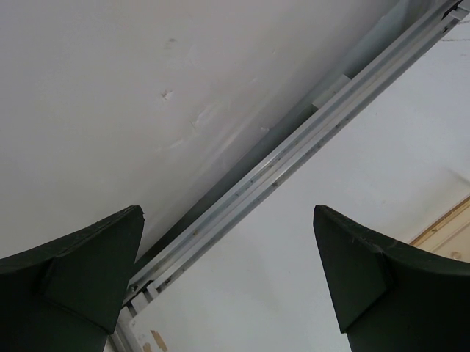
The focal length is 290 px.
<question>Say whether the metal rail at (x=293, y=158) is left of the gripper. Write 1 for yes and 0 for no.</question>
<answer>0</answer>
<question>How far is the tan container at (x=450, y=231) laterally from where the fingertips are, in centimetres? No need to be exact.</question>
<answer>It's 24 centimetres to the right.</answer>
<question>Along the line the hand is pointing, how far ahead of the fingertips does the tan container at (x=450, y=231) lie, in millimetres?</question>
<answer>69 millimetres or so.</answer>
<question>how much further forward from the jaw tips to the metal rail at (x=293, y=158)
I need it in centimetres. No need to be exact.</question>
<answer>That'd be 20 centimetres.</answer>
